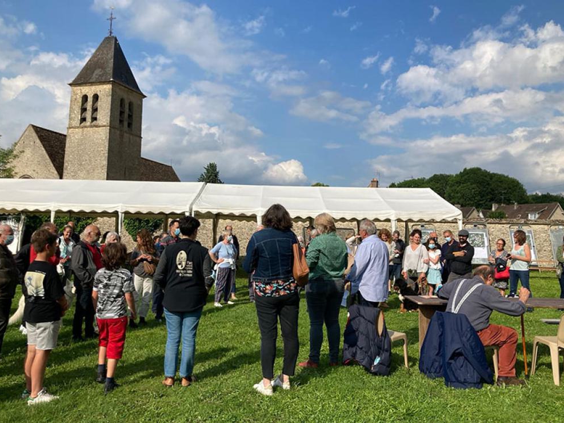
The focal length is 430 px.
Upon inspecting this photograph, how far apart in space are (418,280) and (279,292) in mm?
6451

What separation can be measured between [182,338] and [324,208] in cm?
913

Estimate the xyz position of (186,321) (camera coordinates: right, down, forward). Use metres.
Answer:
(-0.93, 1.07, 4.14)

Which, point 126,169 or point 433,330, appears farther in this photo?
point 126,169

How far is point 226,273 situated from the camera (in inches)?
374

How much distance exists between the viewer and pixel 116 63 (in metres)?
31.6

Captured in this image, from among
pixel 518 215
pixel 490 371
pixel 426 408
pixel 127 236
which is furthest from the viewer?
pixel 518 215

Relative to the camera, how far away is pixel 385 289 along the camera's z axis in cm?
516

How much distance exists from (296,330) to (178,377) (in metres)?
1.50

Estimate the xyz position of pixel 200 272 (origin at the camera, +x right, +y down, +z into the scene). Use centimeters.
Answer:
(-80, 60, 417)

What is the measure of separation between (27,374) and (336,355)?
10.5 feet

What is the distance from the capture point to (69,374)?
4.71 metres

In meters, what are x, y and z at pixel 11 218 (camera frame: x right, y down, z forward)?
(-10.32, 0.28, 16.09)

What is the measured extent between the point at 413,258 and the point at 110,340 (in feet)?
22.8

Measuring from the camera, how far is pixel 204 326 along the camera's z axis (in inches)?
290

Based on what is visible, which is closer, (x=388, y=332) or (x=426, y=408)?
(x=426, y=408)

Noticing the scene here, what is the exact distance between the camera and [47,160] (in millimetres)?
30242

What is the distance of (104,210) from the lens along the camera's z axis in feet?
41.3

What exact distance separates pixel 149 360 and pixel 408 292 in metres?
6.37

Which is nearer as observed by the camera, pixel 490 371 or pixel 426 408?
pixel 426 408

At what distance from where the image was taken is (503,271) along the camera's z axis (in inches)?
396

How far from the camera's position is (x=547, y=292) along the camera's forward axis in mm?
12663

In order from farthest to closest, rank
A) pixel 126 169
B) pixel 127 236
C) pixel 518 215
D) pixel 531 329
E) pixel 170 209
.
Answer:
1. pixel 518 215
2. pixel 126 169
3. pixel 127 236
4. pixel 170 209
5. pixel 531 329
